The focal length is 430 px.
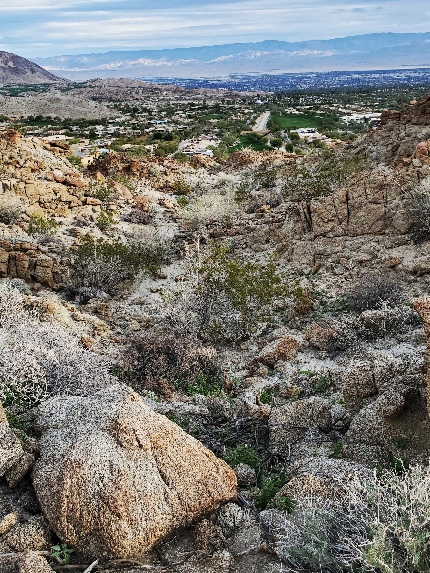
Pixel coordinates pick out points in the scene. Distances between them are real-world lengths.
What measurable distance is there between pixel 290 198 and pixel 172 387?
1123 centimetres

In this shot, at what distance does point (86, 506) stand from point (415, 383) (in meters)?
2.96

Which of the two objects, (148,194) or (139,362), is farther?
(148,194)

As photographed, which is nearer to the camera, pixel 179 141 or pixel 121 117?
pixel 179 141

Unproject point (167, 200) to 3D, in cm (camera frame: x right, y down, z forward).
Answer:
(-234, -425, 2093)

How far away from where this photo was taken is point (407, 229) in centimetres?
1108

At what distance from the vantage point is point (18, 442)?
341 cm

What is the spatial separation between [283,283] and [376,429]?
23.7 ft

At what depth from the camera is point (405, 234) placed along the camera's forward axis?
1107 cm

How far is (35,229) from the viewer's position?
1397 cm

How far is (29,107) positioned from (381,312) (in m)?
85.5

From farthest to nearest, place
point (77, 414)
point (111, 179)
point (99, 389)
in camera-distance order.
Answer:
1. point (111, 179)
2. point (99, 389)
3. point (77, 414)

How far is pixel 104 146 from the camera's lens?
120ft

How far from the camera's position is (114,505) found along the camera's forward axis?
9.51ft

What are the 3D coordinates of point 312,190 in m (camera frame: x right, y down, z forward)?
(3.43, -3.38, 14.99)

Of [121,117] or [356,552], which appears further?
[121,117]

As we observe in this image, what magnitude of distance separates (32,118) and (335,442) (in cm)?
7119

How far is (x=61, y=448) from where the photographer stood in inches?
133

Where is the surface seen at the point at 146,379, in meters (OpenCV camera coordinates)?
(-1.06, 1.43, 6.64)

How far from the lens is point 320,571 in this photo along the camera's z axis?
247 cm

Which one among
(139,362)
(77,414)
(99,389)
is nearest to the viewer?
(77,414)

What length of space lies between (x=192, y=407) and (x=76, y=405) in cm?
181

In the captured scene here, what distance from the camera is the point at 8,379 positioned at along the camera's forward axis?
5154 millimetres
